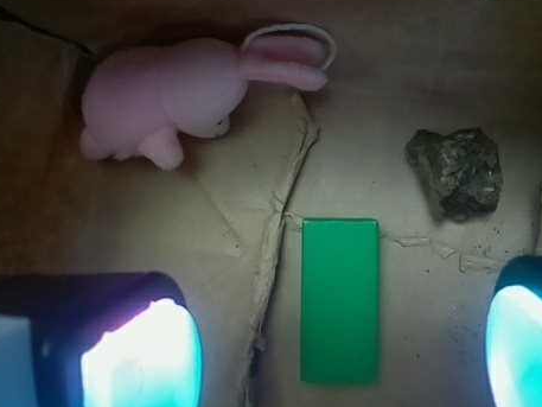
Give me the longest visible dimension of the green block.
6.5 cm

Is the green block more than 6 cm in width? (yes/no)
no

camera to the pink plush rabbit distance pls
14.3 cm

